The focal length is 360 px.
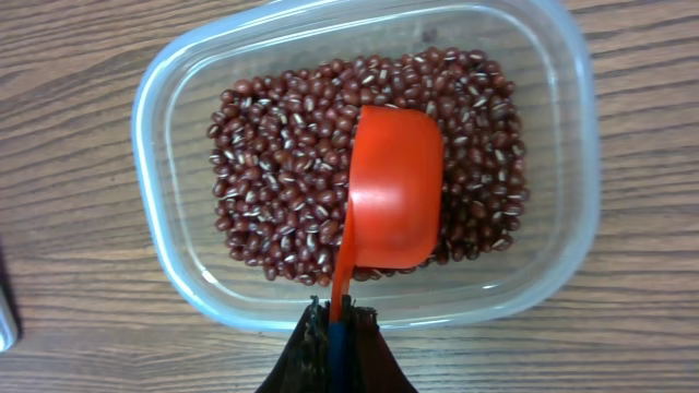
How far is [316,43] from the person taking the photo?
18.8cm

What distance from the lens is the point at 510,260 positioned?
188 millimetres

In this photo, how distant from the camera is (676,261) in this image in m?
0.175

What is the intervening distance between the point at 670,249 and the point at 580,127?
76 mm

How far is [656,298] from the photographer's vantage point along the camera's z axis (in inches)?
7.05

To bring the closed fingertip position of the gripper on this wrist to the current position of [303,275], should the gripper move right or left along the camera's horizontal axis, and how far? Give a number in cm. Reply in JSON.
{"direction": "left", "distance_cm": 1.9}

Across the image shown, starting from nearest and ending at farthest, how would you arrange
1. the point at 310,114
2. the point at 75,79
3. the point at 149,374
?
the point at 310,114
the point at 75,79
the point at 149,374

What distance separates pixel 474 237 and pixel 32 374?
0.320 metres

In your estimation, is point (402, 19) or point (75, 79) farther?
point (75, 79)

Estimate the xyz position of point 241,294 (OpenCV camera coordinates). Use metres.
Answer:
(-0.064, 0.061, 0.217)

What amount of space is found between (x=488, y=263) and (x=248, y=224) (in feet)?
0.416

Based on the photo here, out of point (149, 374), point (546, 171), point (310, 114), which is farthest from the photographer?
point (149, 374)

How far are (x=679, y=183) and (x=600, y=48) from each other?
0.250ft

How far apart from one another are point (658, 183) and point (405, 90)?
0.442ft

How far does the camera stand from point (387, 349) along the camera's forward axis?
69 millimetres

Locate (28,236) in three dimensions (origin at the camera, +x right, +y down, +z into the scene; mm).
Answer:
(-214, 28, 236)

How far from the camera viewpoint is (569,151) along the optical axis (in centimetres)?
17.6

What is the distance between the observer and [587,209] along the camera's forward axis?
0.111 metres

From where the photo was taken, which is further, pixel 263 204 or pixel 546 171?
pixel 546 171

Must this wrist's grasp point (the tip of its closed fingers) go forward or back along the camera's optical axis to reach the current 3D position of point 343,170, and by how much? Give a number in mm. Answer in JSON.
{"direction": "forward", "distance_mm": 52}

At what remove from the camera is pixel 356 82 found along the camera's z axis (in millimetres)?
151

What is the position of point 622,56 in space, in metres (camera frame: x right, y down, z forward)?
(0.130, -0.066, 0.166)

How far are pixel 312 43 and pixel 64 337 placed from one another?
0.259 m

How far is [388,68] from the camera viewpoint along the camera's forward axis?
0.497ft

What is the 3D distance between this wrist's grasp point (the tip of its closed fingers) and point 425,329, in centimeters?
12.3

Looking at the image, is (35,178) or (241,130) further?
(35,178)

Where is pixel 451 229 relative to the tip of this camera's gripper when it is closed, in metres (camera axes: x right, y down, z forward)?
(0.043, -0.020, 0.052)
